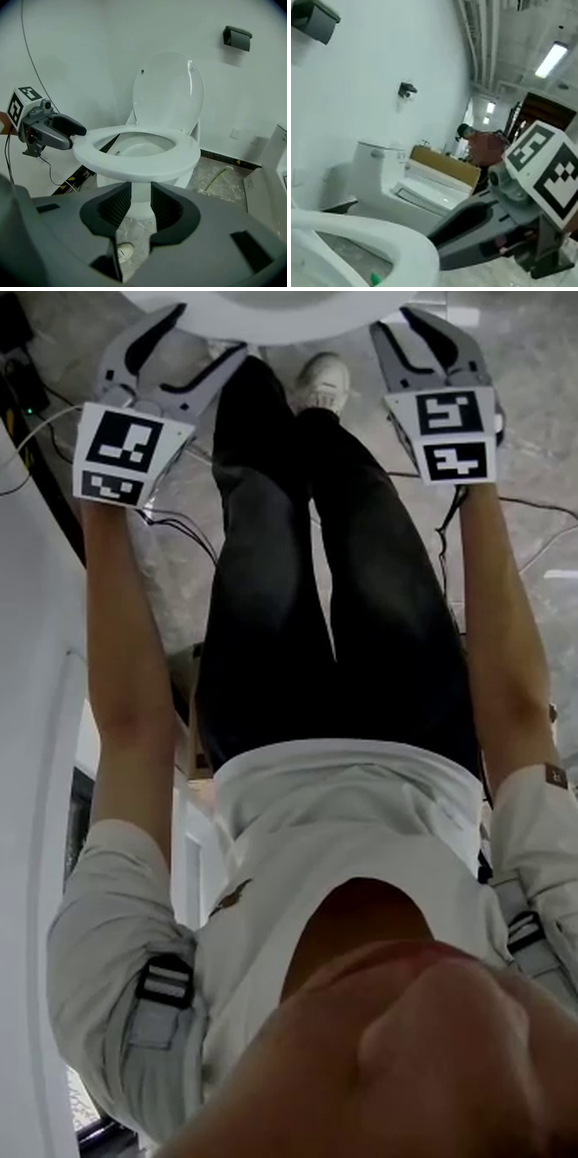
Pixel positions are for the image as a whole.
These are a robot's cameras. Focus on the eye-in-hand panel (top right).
Which one is more in the foreground, the spot at (466, 44) or the spot at (450, 133)?
Options: the spot at (466, 44) | the spot at (450, 133)
the spot at (466, 44)
What distance is there between the spot at (321, 127) and the spot at (411, 97)?
Options: 1.0 metres | 1.6 metres
1.0 metres
Measure how far the spot at (466, 44) and the spot at (401, 186) are from each other.
Options: 3.4 metres | 1.9 metres
3.4 metres
Check if the spot at (471, 116) is closer to camera than the spot at (422, 44).
Options: No | Yes
No
Estimate the distance from the camera to the spot at (321, 127).
Options: 1.0 metres | 1.6 metres | 2.6 metres
1.0 metres
Which is farther out, the spot at (401, 186) or the spot at (411, 97)?
Options: the spot at (411, 97) | the spot at (401, 186)
the spot at (411, 97)
